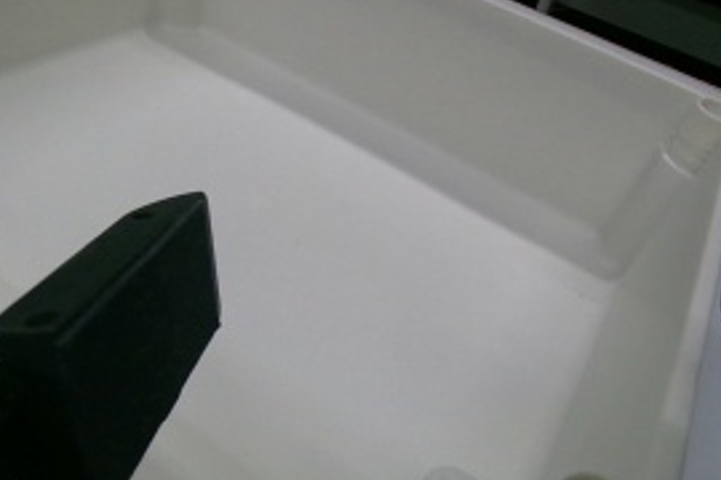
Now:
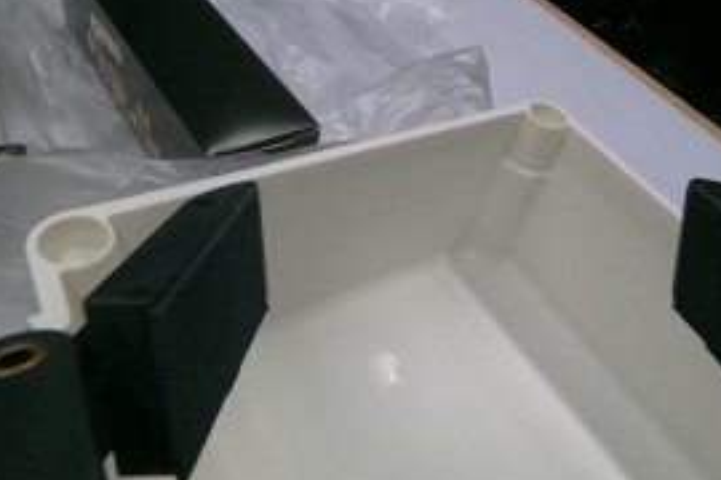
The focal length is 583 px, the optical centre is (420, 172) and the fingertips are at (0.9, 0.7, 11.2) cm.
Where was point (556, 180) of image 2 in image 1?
out of view
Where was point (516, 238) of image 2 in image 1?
[200, 1]
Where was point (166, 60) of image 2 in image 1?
out of view
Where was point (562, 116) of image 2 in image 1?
out of view
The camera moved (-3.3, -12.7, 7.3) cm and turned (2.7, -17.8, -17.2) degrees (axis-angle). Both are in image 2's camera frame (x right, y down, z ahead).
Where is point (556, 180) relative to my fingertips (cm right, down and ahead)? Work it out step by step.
In image 1: out of view, so can't triangulate
Estimated depth ≈ 24.8 cm
Right of the camera = (x - centre x) × depth / focal length = (556 - 420) × 24.8 / 583 = 5.8 cm
Down from the camera = (y - centre y) × depth / focal length = (180 - 172) × 24.8 / 583 = 0.3 cm
Offset = (right, down, depth) - fingertips = (5.8, 0.3, 24.8) - (0.9, 0.7, 11.2) = (4.9, -0.4, 13.6) cm
Between the fingers? no
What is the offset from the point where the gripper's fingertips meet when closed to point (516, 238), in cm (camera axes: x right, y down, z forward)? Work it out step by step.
In image 1: (200, 1)
Lens distortion: small
Without the rotation = (200, 1) rotated by (-2.7, 17.8, 17.2) degrees = (441, 11)
Shift in y = 11 - 238 = -227 px
Pixels from centre = 11 - 172 = -161 px
Depth = (focal length × move down - pixels from centre × move ahead) / shift = (583 × (-12.7) - (-161) × 7.3) / (-227) = (-7404.1 - (-1175.3)) / (-227) = -6228.8 / (-227) = 27.4 cm
Right of the camera = (x - centre x) × depth / focal length = (516 - 420) × 27.4 / 583 = 4.5 cm
Down from the camera = (y - centre y) × depth / focal length = (238 - 172) × 27.4 / 583 = 3.1 cm
Offset = (right, down, depth) - fingertips = (4.5, 3.1, 27.4) - (0.9, 0.7, 11.2) = (3.6, 2.4, 16.2) cm
Between the fingers? no
